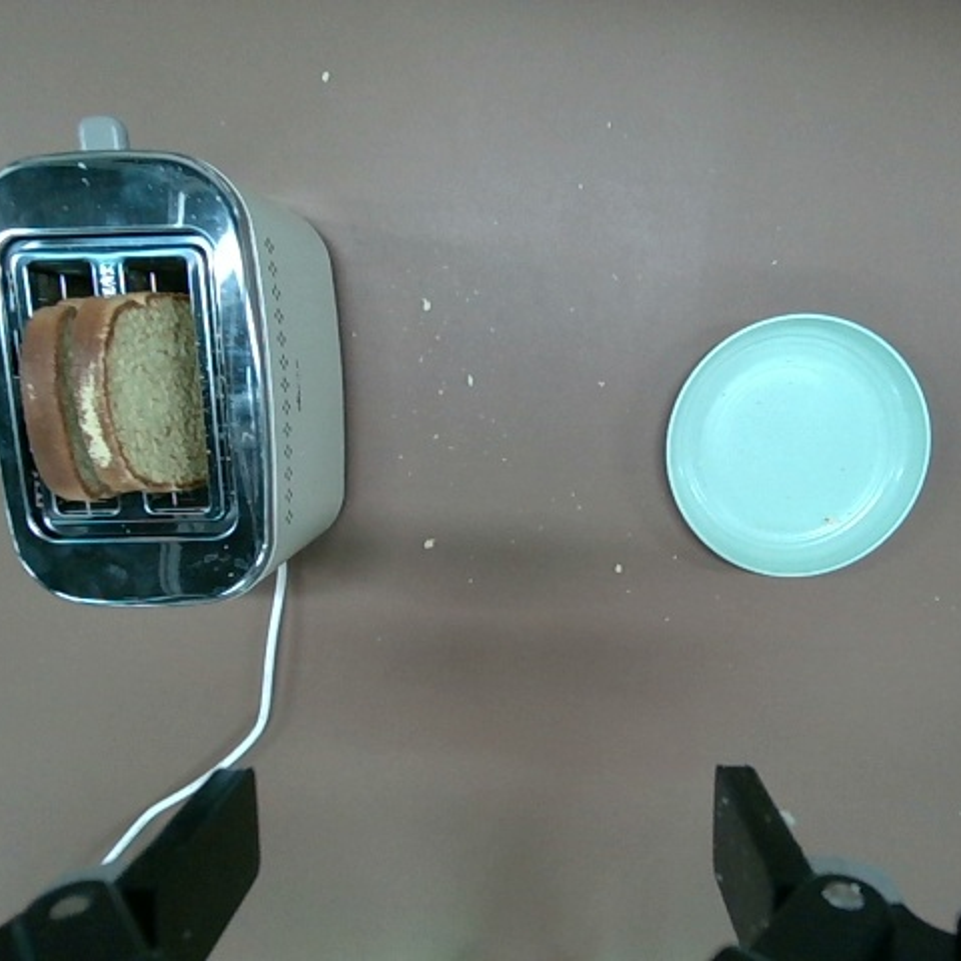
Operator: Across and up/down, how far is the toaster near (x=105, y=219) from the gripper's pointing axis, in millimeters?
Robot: Left 218 mm, up 183 mm.
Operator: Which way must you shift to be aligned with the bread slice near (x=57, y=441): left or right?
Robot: Left.
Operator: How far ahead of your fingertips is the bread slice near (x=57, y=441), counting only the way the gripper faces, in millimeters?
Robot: About 224 mm.
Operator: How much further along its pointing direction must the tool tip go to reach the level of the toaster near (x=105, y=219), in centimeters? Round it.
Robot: About 26 cm.
